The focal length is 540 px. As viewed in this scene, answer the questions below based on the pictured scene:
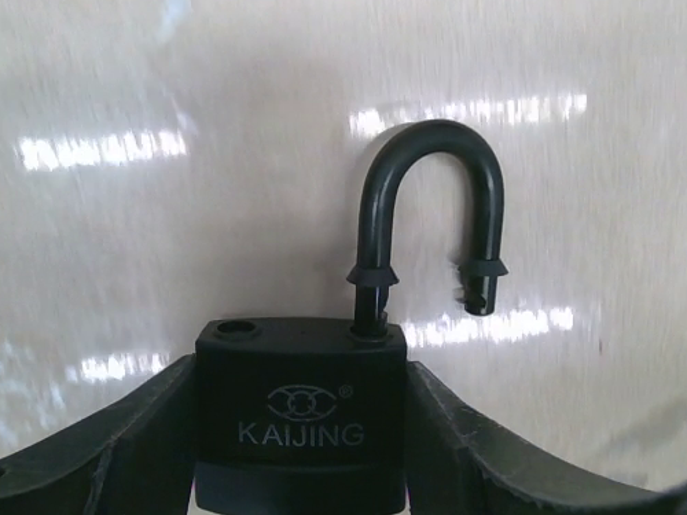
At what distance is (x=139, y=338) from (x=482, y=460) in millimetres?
105

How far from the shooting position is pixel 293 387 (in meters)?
0.126

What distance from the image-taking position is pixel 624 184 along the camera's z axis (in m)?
0.151

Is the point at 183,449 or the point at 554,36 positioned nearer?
the point at 183,449

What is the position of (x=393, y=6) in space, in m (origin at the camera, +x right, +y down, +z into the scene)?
(0.012, -0.063, 0.136)

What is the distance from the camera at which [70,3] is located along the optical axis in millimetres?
130

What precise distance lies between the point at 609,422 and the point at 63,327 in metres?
0.166

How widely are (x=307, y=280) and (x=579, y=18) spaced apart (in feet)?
0.323

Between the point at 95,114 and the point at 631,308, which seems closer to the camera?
the point at 95,114

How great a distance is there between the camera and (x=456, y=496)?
82 mm

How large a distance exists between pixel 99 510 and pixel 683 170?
16.3 centimetres

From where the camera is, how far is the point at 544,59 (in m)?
0.142

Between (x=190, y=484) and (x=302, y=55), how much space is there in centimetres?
10.9

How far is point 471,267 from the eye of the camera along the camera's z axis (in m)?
0.145

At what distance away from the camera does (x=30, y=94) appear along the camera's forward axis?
133mm

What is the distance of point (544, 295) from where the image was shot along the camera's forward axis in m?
0.156

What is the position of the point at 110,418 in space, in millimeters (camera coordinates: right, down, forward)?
(-42, 29, 95)

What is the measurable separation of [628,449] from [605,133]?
0.100m

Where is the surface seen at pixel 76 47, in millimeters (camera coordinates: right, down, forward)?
(-66, -52, 132)

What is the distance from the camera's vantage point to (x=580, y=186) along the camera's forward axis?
0.150 m
